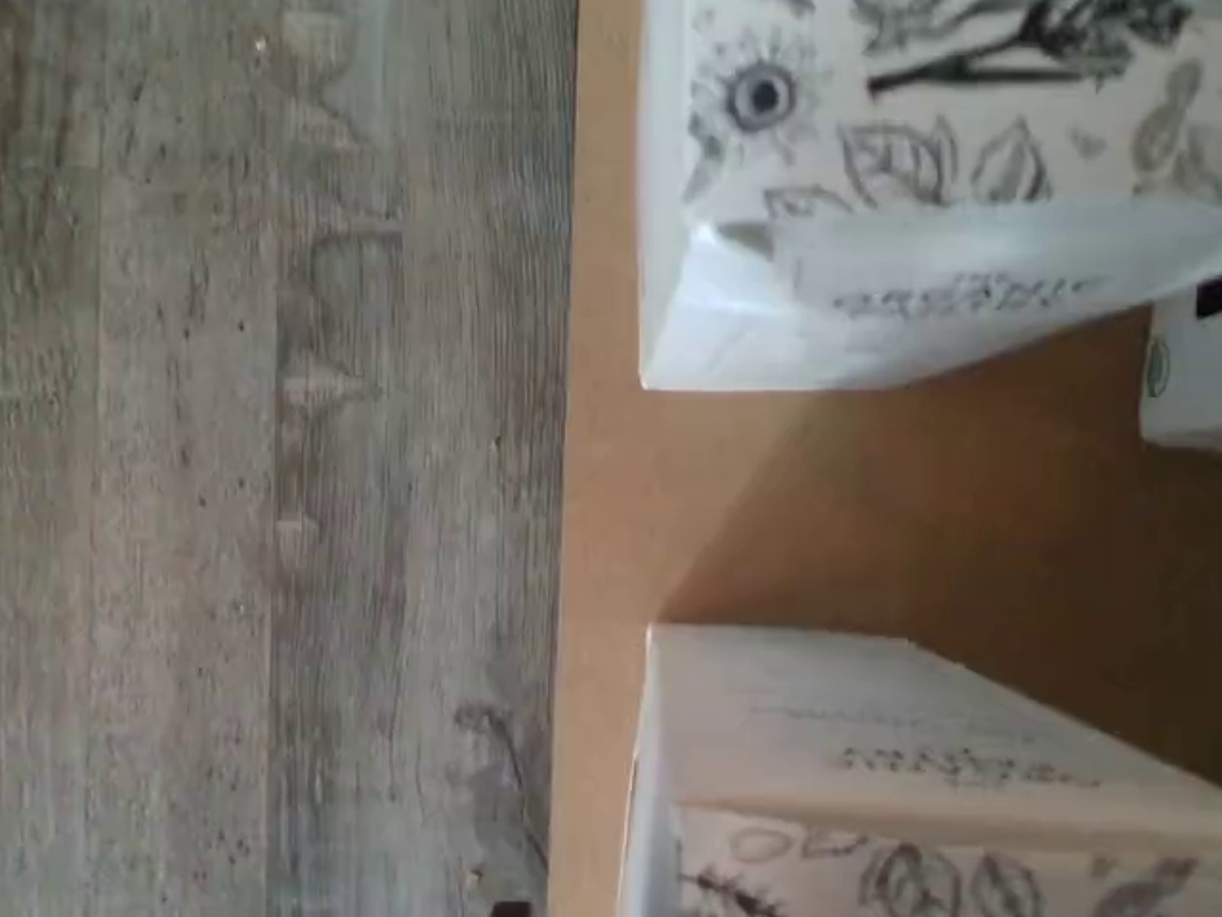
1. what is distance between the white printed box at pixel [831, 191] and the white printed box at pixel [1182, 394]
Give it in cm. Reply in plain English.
Straight line: 19.1 cm.
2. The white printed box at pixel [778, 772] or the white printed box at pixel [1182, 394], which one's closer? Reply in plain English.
Should be the white printed box at pixel [778, 772].
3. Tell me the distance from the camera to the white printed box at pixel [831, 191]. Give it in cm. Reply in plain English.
Somewhere near 10.9 cm.
